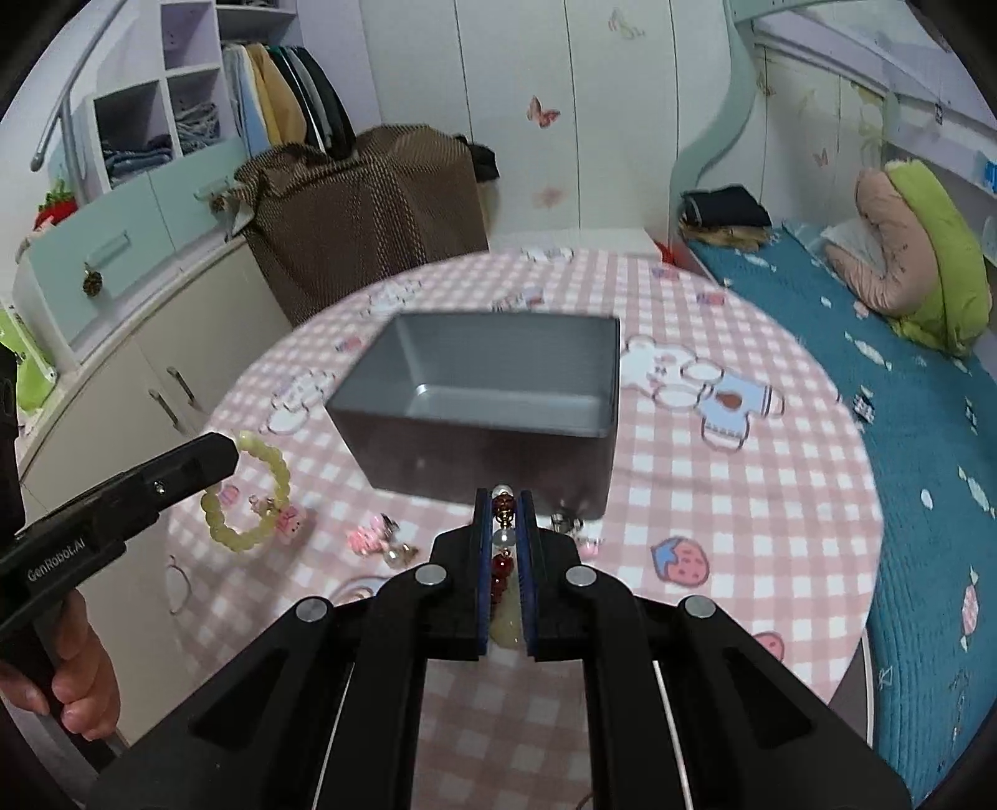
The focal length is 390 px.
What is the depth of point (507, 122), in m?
1.15
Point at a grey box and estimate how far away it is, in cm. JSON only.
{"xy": [498, 429], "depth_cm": 15.8}
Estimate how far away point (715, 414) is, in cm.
23.1
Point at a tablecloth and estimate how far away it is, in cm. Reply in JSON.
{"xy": [716, 498], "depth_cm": 18.6}
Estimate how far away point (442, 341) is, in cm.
25.1
